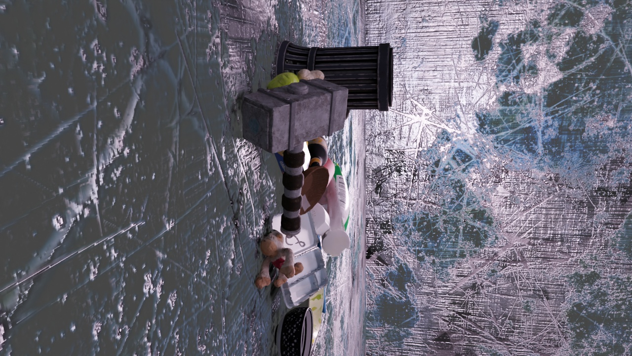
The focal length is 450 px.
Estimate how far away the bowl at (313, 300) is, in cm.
109.3
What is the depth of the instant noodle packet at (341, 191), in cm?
142.5
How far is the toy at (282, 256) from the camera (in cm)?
82.0
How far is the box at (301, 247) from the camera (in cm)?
95.5
